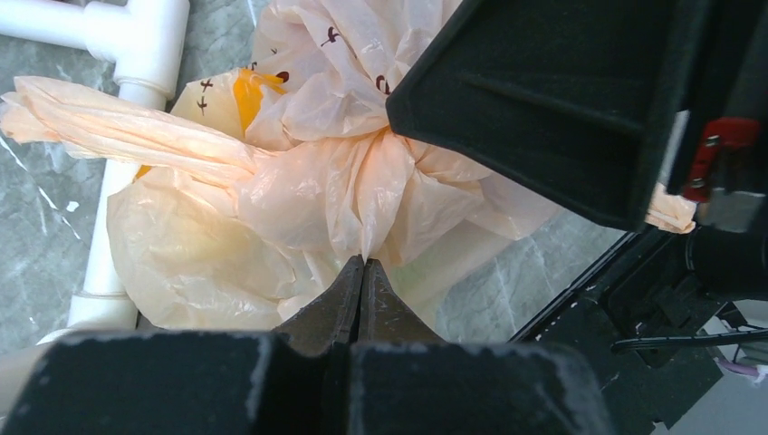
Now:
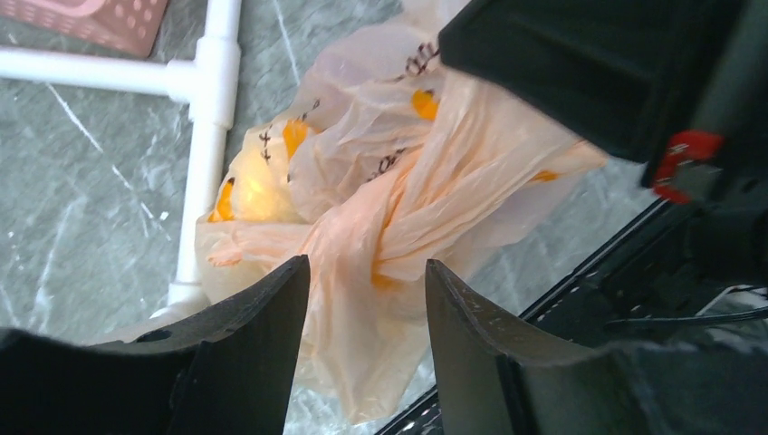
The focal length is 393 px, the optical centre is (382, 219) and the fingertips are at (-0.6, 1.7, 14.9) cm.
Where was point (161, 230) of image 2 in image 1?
[67, 225]
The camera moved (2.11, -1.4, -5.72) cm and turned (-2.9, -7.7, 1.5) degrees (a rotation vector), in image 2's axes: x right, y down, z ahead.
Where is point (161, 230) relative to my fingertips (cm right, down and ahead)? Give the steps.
Same point in image 1: (67, 225)
Lens distortion: small
Corrected for the turn = (67, 225) rotated by (2.9, 7.7, -1.5) degrees = (146, 212)
Disparity in y = 212 - 230 = -18 px
Pixels from centre = 212 - 219 = -7 px
Depth = (focal length · move down - pixels from centre · move ahead) / disparity = (393 · (-1.4) - (-7) · (-5.72)) / (-18) = (-550.2 - 40.04) / (-18) = -590.24 / (-18) = 32.8 cm
Right of the camera ≈ -18.7 cm
Down from the camera ≈ 0.9 cm
Offset = (right, down, depth) - fingertips = (-18.7, 0.9, 32.8) - (-0.6, 1.7, 14.9) = (-18.1, -0.8, 17.9) cm
Would the fingertips close on that exact spot? no
